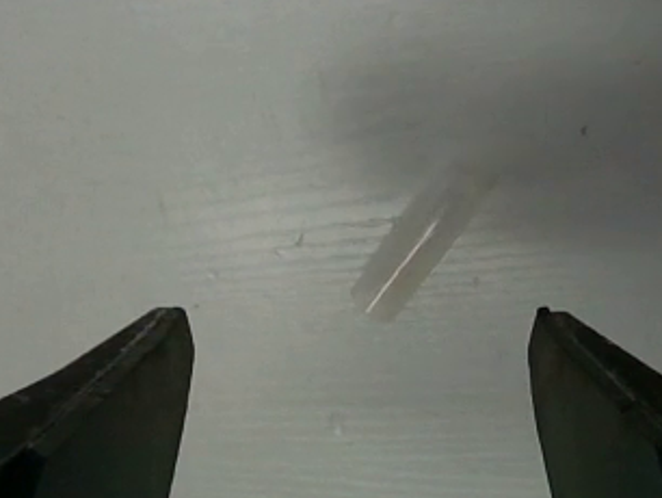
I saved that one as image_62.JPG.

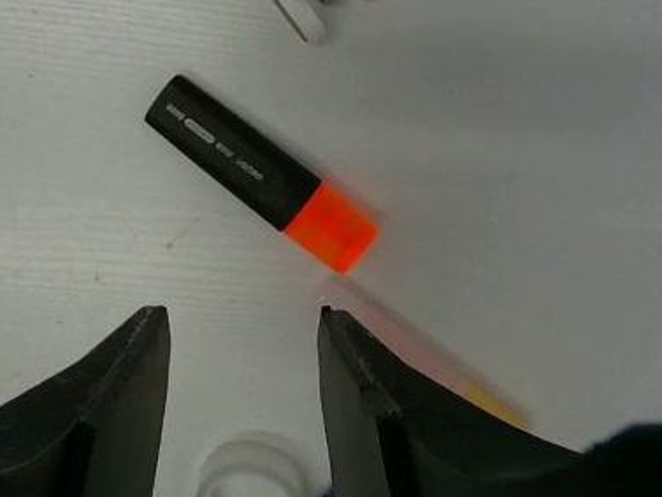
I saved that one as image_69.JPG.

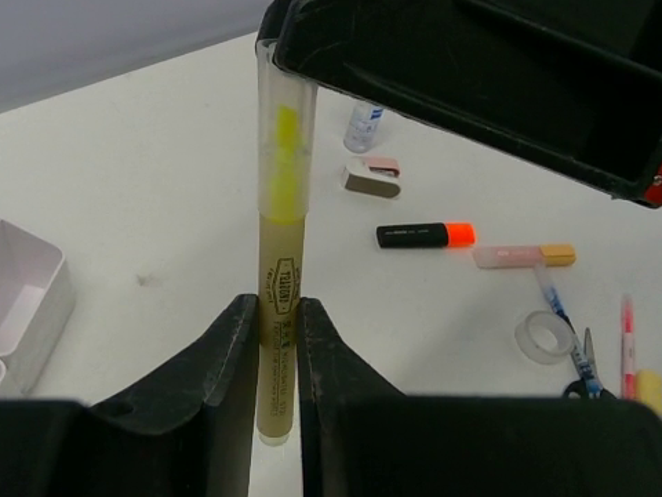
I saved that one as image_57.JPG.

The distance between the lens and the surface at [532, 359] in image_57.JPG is 0.526 m.
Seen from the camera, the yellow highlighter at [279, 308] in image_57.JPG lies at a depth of 0.134 m.
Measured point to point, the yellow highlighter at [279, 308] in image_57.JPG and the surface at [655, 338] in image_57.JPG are 0.571 m apart.
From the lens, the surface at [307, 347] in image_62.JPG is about 0.216 m away.
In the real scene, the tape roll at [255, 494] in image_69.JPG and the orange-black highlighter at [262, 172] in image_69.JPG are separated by 0.161 m, point to point.
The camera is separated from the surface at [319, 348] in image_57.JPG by 0.103 m.
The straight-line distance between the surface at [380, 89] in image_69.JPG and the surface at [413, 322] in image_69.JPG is 0.104 m.
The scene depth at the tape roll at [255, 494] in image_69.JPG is 0.335 m.
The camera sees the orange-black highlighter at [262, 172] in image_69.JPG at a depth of 0.275 m.
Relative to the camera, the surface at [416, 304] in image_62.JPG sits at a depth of 0.204 m.
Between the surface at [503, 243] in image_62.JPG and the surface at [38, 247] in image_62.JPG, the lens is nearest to the surface at [503, 243] in image_62.JPG.
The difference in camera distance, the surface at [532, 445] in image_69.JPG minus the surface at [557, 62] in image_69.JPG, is -0.207 m.
